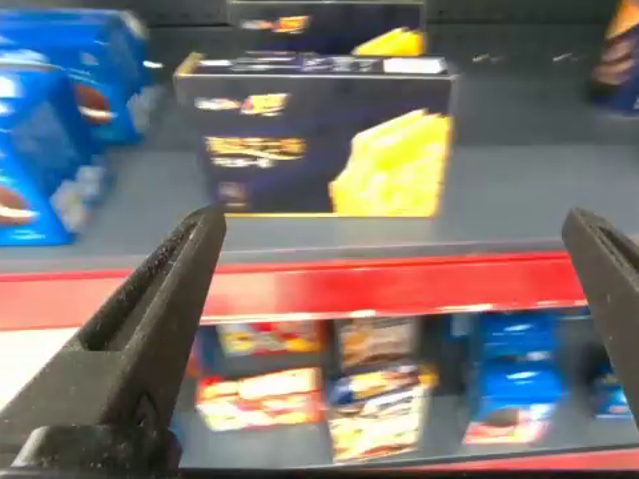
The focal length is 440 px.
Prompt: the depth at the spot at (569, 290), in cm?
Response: 30.7 centimetres

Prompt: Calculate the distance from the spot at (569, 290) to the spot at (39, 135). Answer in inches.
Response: 14.5 inches

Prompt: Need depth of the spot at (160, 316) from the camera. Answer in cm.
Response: 9.0 centimetres

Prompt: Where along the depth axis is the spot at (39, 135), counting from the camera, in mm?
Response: 281 millimetres

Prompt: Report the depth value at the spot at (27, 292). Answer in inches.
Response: 12.1 inches

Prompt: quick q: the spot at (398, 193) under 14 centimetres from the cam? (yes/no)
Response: no

